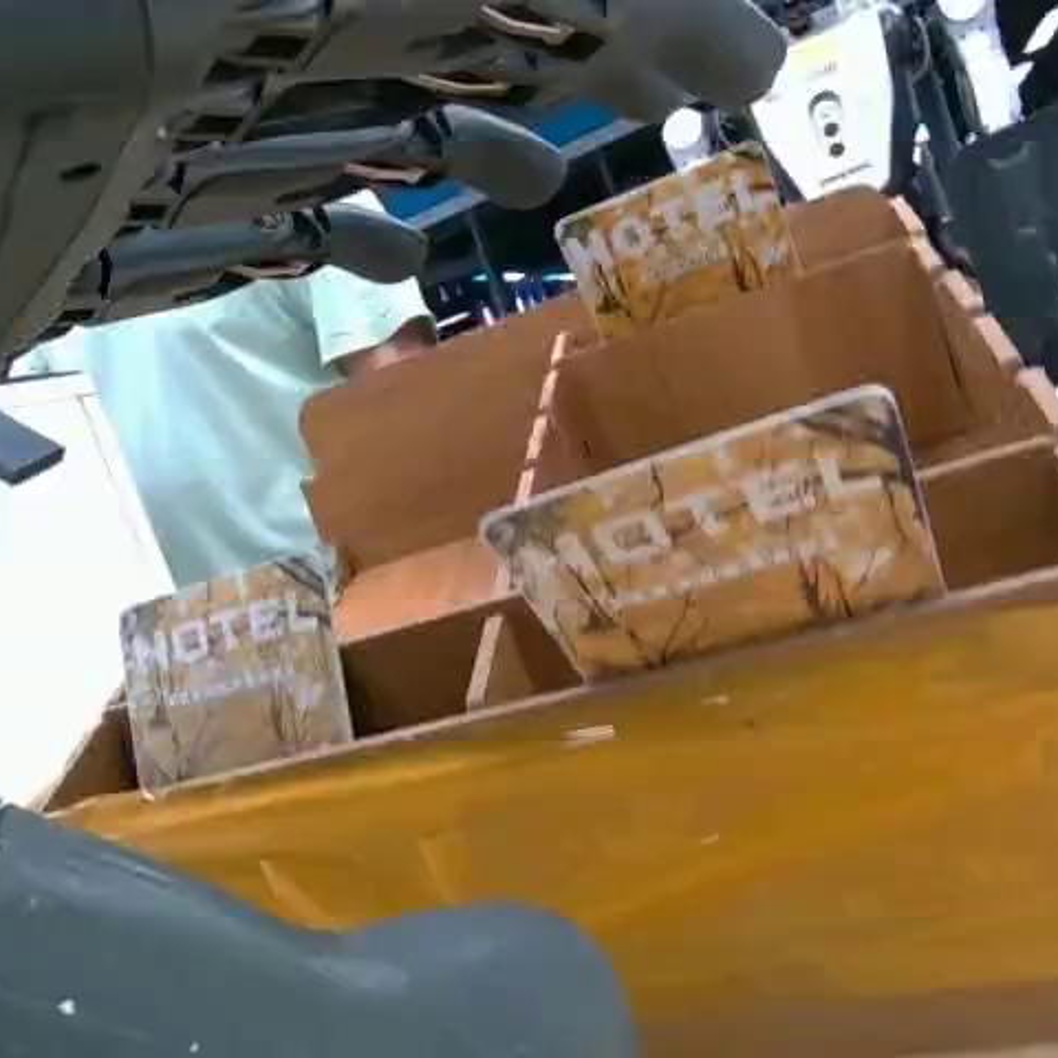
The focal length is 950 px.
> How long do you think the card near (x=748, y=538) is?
5.4 centimeters
